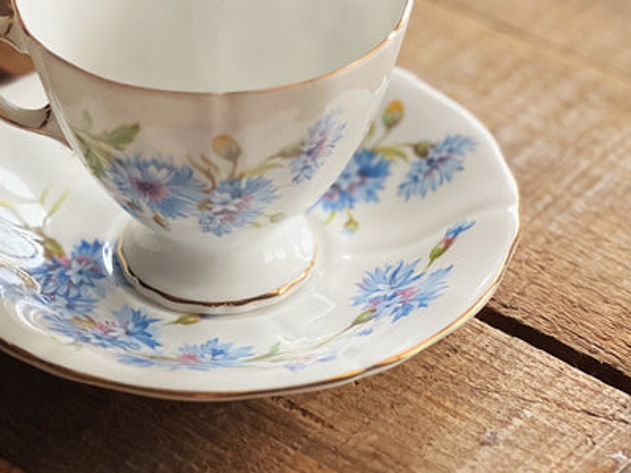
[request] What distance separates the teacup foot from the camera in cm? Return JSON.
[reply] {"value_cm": 46.0}
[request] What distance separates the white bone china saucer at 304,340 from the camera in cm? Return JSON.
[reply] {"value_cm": 44.4}
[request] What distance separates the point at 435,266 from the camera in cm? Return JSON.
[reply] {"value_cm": 45.5}
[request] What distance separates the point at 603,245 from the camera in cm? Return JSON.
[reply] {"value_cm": 49.2}
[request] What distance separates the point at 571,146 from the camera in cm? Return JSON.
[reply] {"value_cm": 52.6}
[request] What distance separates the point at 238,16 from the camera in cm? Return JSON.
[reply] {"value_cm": 50.5}
